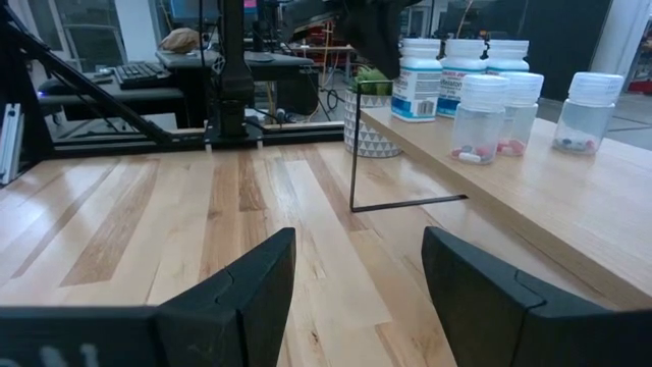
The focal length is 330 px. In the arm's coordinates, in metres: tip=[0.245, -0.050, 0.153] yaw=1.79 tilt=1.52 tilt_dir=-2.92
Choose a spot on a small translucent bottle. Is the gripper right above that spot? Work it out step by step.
Small translucent bottle: pixel (481, 108)
Where the gripper would land: below the picture
Error right in the picture ~ 0.097 m
Error up in the picture ~ 0.146 m
Picture right, in the arm's axes = (cos(yaw), sin(yaw)) = (cos(1.79), sin(1.79)) = (-0.217, 0.976)
Picture up, in the arm's axes = (-sin(yaw), cos(yaw)) = (-0.976, -0.217)
Move = error right * picture right + error up * picture up = 0.097 * (-0.217, 0.976) + 0.146 * (-0.976, -0.217) = (-0.164, 0.063) m
Target = tip + move = (0.245, -0.050) + (-0.164, 0.063) = (0.081, 0.013) m
Distance to move = sqrt((-0.164)**2 + 0.063**2) = 0.176 m
Lined up (within 0.02 m)? 0.176 >= 0.02, so no
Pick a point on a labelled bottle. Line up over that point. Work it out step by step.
Labelled bottle: pixel (463, 64)
Where the gripper would land: below the picture
Error right in the picture ~ 0.134 m
Error up in the picture ~ 0.294 m
Picture right, in the arm's axes = (cos(yaw), sin(yaw)) = (cos(1.79), sin(1.79)) = (-0.217, 0.976)
Picture up, in the arm's axes = (-sin(yaw), cos(yaw)) = (-0.976, -0.217)
Move = error right * picture right + error up * picture up = 0.134 * (-0.217, 0.976) + 0.294 * (-0.976, -0.217) = (-0.316, 0.067) m
Target = tip + move = (0.245, -0.050) + (-0.316, 0.067) = (-0.071, 0.017) m
Distance to move = sqrt((-0.316)**2 + 0.067**2) = 0.323 m
Lined up before the move (within 0.02 m)? 0.323 >= 0.02, so no
